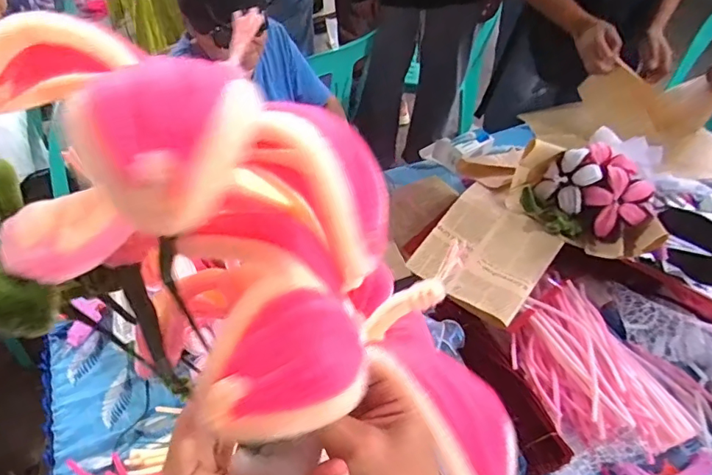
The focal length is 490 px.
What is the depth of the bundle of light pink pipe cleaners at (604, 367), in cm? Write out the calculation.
Endpoints: (539, 283), (681, 444)
Real span ≈ 32.7 cm
Span in the image = √((681 − 539)² + (444 − 283)²) = 215 px
Depth = focal length × real span ÷ span in the image = 490 × 32.7 ÷ 215 = 74.5 cm
